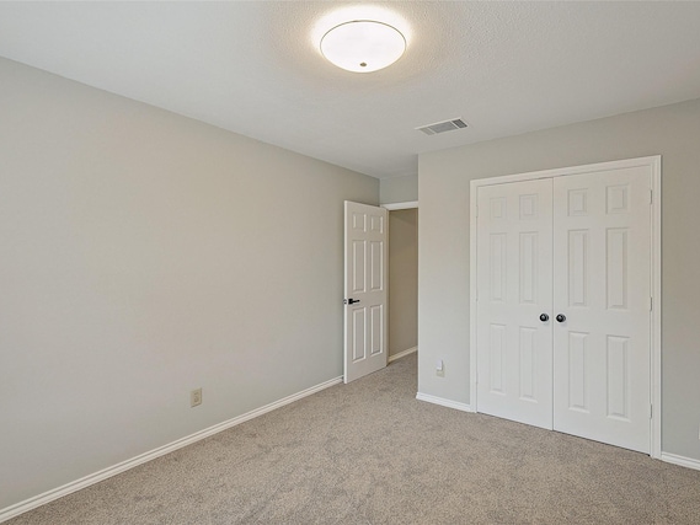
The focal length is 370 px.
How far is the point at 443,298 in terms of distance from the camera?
3.51 metres

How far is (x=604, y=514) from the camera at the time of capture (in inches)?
76.6

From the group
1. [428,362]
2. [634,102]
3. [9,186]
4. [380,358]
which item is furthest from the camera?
[380,358]

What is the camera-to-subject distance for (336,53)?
1.72 metres

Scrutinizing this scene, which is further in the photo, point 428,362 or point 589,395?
point 428,362

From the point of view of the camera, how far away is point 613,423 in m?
2.65

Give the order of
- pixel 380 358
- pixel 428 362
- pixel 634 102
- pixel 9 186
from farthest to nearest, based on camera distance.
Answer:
pixel 380 358, pixel 428 362, pixel 634 102, pixel 9 186

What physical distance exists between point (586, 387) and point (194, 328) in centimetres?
299

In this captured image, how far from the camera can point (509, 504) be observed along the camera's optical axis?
6.71ft

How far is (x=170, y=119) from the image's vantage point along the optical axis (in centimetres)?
271

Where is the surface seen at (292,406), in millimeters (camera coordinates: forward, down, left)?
(3511, 1348, 537)

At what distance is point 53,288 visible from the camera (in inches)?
85.9

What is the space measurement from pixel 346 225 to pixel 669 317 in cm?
285

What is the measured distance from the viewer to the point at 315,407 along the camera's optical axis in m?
3.46

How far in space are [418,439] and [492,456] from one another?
538mm

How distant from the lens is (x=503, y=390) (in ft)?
10.4

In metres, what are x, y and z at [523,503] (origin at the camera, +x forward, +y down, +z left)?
(2.05, 1.35, -0.97)

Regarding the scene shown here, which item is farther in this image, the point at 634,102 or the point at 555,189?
the point at 555,189

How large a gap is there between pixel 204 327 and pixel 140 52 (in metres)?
1.86

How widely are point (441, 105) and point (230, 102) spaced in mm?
1425

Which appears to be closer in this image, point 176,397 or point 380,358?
point 176,397

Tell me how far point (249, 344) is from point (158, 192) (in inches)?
56.1

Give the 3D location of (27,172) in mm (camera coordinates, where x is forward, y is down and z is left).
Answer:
(2090, -488, 1751)
